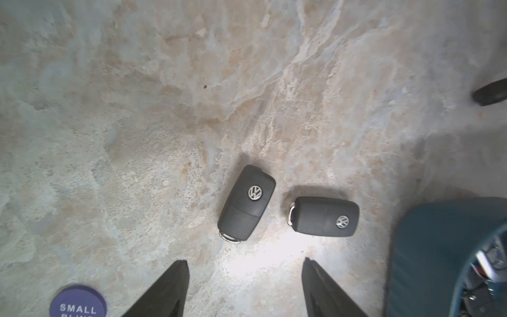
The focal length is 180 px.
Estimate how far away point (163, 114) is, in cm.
14.6
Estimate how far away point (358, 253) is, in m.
0.191
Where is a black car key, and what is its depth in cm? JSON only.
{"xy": [250, 194], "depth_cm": 15.0}
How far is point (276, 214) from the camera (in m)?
0.173
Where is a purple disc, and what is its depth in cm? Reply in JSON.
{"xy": [78, 302], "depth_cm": 16.2}
